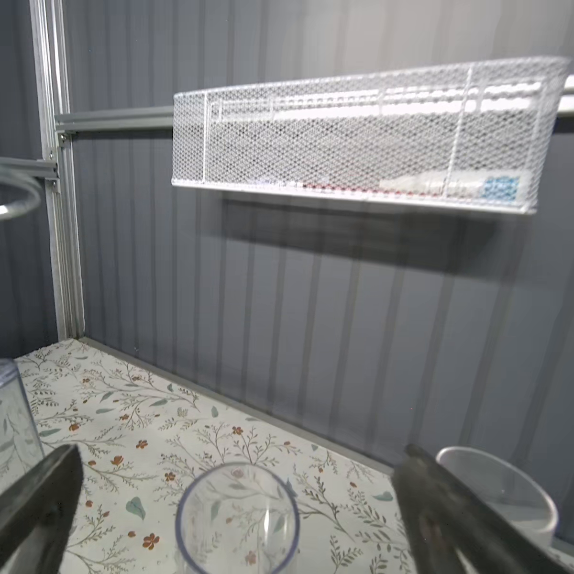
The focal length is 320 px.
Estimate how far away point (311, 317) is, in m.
0.510
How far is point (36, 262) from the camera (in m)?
0.741
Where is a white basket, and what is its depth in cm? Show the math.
Pixel: (424, 136)
Opposite edges: (174, 127), (550, 135)
Size in the image = √((550 - 174)² + (135 - 127)²) = 376 px
Actual size ≈ 37.9 cm
Distance from the camera = focal length × actual size / size in the image = 320 × 37.9 / 376 = 32.3 cm
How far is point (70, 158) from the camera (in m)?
0.726
